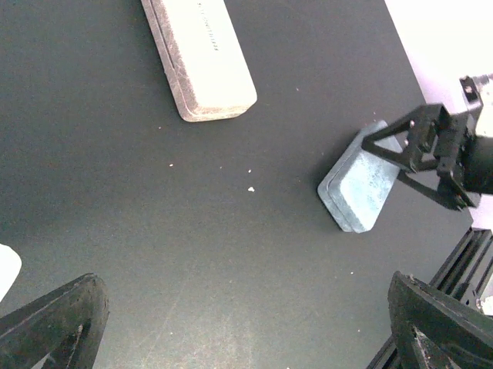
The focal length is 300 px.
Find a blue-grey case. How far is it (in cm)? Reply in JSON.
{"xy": [360, 186], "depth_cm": 33.6}
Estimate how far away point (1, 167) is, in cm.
18.0
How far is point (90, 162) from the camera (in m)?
0.210
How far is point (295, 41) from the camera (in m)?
0.385
